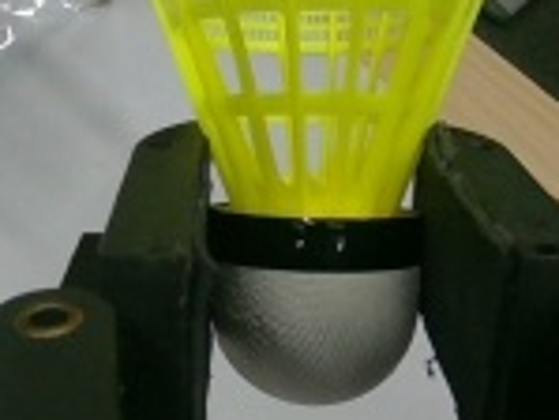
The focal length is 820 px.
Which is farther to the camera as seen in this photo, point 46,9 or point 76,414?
point 46,9

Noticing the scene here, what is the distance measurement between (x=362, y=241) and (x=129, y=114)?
0.951 ft

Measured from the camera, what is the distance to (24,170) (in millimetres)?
338

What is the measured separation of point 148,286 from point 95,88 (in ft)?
1.01

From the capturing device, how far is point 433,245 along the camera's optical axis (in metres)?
0.09

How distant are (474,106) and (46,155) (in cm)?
23.4

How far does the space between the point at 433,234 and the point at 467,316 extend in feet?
0.04

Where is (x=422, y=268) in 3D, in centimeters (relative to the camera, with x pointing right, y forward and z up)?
(1.6, 9.6, -0.7)

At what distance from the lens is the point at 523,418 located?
7.9 centimetres

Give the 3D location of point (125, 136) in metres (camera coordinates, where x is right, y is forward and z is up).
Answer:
(-0.069, 0.359, 0.033)

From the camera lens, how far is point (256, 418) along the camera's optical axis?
1.036ft

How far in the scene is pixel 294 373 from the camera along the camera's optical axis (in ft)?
0.31

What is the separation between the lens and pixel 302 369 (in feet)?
0.30

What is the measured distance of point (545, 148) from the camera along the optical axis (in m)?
0.45

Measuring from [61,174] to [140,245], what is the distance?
0.915 ft

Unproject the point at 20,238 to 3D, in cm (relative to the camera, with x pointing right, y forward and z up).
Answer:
(-10.4, 32.4, -1.1)

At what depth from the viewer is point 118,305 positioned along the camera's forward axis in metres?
0.07

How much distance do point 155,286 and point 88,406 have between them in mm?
16

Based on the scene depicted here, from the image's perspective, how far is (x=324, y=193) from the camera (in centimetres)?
9.3
